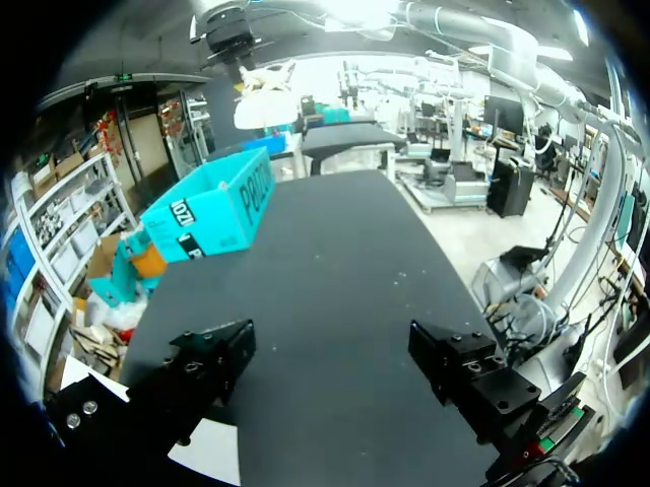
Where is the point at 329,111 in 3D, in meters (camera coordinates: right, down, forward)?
(-0.020, -1.841, 2.439)

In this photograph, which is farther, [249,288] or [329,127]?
[329,127]

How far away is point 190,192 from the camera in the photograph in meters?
0.607

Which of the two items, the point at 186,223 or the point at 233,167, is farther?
the point at 233,167

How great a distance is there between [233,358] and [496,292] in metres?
1.108

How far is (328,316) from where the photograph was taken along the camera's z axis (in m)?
0.314

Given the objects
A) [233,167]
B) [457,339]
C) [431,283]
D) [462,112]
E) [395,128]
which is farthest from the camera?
[395,128]

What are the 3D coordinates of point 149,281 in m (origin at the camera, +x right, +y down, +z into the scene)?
(-1.444, 0.258, 1.243)

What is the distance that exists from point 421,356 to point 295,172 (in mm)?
1464

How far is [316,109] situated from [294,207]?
15.410 feet

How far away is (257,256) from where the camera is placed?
1.478 ft

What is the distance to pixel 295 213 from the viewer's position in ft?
1.879

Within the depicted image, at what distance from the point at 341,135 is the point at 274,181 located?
1071mm

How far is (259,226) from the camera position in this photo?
54.3 centimetres

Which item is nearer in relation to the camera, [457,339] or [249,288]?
[457,339]

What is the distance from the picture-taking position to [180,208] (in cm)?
38.5

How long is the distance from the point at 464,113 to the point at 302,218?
6.818ft

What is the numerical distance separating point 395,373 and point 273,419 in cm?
16.4

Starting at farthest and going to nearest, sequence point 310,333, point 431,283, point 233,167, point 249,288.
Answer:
point 233,167 > point 249,288 > point 431,283 > point 310,333

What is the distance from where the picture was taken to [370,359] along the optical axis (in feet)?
0.824

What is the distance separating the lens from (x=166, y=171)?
2438 millimetres

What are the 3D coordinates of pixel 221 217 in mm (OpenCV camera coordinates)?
(-233, -68, 415)

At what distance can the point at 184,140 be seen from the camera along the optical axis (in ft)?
8.231
